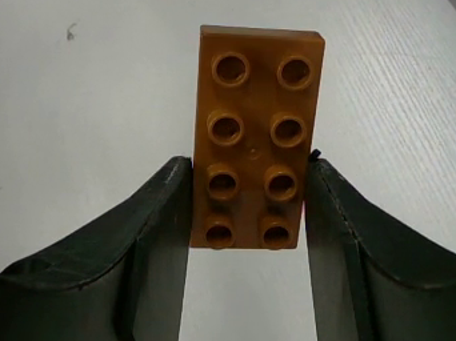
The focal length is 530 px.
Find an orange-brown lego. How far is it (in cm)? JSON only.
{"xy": [259, 73], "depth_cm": 13.3}
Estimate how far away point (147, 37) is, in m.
0.456
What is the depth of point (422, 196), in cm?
36.0
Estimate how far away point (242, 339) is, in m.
0.353
